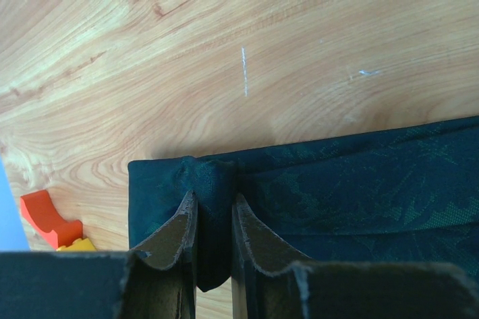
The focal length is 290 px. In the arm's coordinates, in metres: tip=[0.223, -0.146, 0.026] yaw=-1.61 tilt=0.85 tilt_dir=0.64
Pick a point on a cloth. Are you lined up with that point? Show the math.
Cloth: at (384, 195)
Spot straight below the gripper: (235, 188)
Error right in the picture ~ 0.072 m
Error up in the picture ~ 0.016 m (measured parallel to the ground, though from here the point appears below the landing spot)
Picture right, in the arm's axes = (cos(yaw), sin(yaw)) = (cos(-1.61), sin(-1.61)) = (-0.039, -0.999)
Picture up, in the arm's axes = (-sin(yaw), cos(yaw)) = (0.999, -0.039)
Move = error right * picture right + error up * picture up = 0.072 * (-0.039, -0.999) + 0.016 * (0.999, -0.039) = (0.013, -0.073) m
Target = tip + move = (0.223, -0.146) + (0.013, -0.073) = (0.236, -0.219) m
Distance to move = sqrt(0.013**2 + (-0.073)**2) = 0.074 m
Lined up (within 0.02 m)? 0.074 >= 0.02, so no
